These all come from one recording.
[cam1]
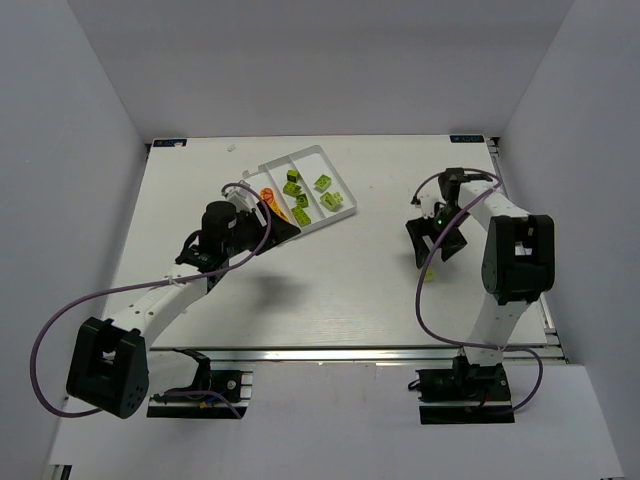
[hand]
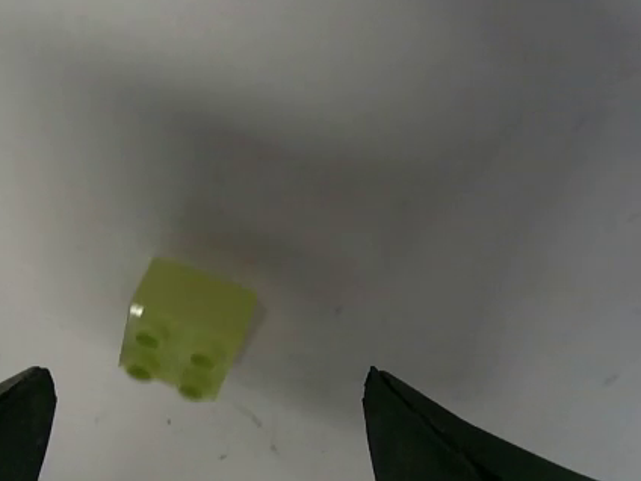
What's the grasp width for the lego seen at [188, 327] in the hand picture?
approx. 0.032 m
